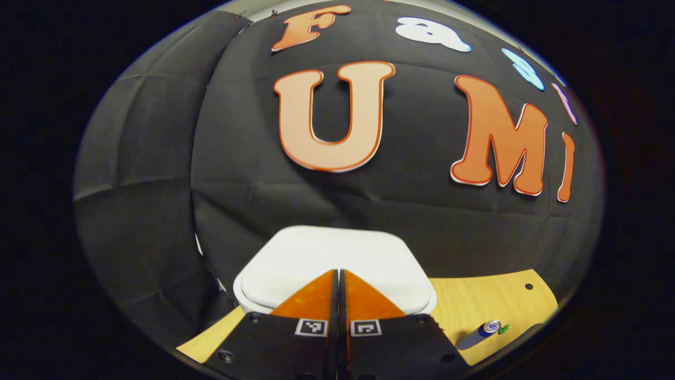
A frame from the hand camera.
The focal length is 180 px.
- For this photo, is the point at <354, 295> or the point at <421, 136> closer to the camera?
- I'd say the point at <354, 295>.
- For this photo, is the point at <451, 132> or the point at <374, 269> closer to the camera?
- I'd say the point at <374, 269>.
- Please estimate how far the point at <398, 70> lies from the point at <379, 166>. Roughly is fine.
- About 305 mm.
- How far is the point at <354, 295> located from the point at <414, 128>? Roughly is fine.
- ~418 mm
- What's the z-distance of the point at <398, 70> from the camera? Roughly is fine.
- Estimated at 340 mm.
